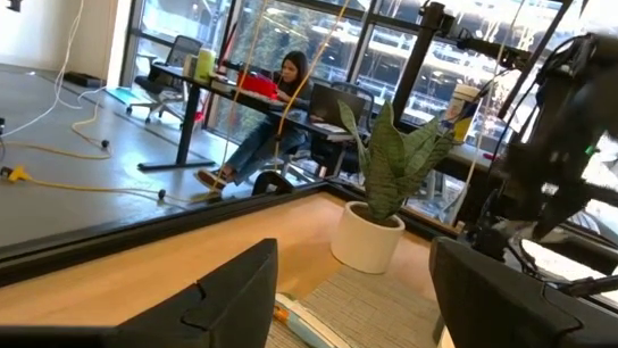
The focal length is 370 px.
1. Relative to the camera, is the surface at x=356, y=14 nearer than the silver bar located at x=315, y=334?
Nope.
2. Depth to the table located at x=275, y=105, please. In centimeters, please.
Close to 242.6 cm.
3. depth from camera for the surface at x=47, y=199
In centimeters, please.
That's 217.0 cm.
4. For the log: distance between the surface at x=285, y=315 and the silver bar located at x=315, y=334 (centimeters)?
Just about 3.8 cm.
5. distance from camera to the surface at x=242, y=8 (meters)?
3.827 m, roughly.
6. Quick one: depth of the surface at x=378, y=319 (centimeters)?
Roughly 44.1 cm.
